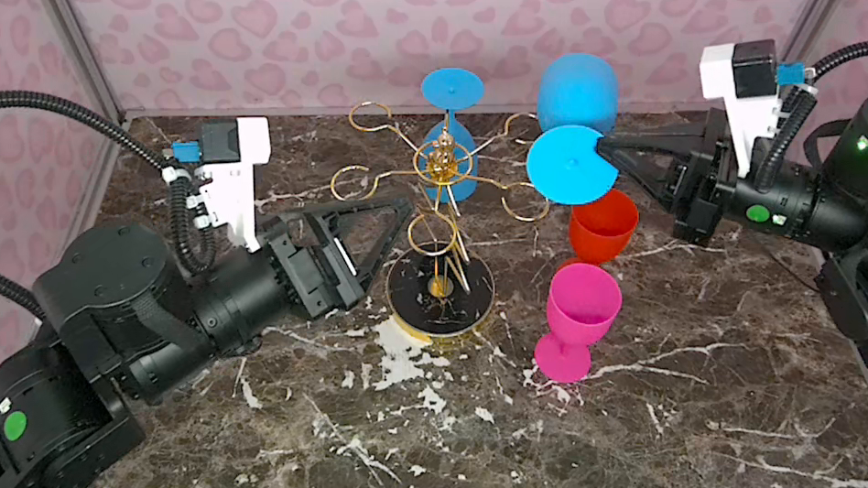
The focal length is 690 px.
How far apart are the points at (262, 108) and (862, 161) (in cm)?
99.4
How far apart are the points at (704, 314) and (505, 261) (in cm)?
28.9
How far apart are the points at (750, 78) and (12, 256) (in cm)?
97.1
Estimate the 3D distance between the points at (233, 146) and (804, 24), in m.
1.021
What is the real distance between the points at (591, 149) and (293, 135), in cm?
73.0
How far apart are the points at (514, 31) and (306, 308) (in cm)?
80.9
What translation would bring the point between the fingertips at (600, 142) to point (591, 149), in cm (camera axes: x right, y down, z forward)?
-0.7, 0.6, 0.3
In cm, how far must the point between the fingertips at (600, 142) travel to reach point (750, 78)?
12.6
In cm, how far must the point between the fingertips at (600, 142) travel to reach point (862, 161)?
18.1
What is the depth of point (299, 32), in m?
1.136
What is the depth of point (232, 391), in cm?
90.5
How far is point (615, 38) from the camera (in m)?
1.159
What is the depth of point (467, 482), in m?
0.834
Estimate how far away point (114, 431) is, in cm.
39.0
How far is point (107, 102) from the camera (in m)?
1.219
